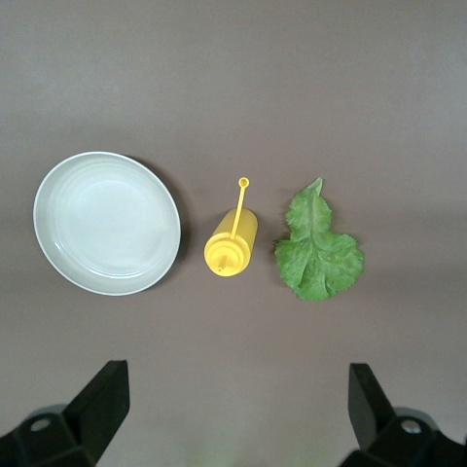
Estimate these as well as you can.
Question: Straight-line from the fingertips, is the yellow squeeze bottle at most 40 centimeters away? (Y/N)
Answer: Y

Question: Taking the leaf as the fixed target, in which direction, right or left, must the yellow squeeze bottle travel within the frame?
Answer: right

